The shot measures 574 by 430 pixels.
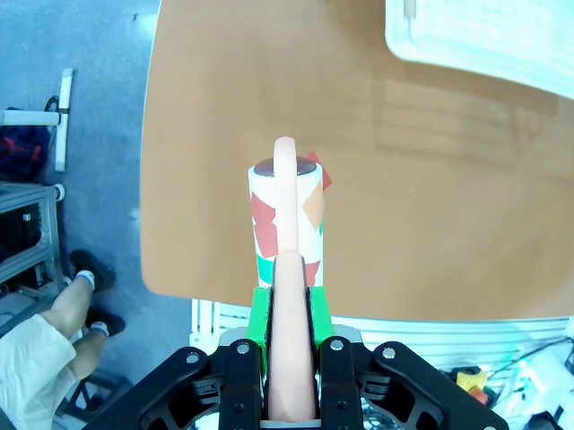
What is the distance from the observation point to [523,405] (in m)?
0.619

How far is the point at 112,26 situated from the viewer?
1.220 metres

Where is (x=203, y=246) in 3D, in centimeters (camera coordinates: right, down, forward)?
(-13.4, 4.3, 50.8)

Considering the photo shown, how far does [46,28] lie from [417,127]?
76.46 inches

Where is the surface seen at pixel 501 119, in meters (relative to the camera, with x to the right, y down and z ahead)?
(0.362, -0.169, 0.445)

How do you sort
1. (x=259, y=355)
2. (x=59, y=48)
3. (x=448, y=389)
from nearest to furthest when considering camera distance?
(x=448, y=389), (x=259, y=355), (x=59, y=48)

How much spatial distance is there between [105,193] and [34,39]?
3.496 feet

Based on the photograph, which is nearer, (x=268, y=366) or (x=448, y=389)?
(x=448, y=389)

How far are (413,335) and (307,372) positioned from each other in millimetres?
626

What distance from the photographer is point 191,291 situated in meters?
0.527

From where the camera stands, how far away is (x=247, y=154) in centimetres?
47.4

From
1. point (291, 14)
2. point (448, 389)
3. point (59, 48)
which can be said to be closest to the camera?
point (448, 389)

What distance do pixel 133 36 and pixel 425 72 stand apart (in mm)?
1380

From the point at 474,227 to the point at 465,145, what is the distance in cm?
13.8

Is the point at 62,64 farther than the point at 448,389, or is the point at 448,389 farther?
the point at 62,64

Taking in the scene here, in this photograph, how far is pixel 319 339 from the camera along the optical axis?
11.2 cm

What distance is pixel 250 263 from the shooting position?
0.512 meters

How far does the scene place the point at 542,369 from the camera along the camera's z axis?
0.599m

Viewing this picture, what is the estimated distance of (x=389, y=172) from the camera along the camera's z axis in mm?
474

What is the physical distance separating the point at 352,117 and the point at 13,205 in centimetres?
143.2

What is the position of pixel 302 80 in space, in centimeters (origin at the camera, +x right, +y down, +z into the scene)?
(2.4, -20.6, 44.8)

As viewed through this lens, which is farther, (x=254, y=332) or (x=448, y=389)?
(x=254, y=332)

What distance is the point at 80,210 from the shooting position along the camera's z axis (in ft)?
4.644
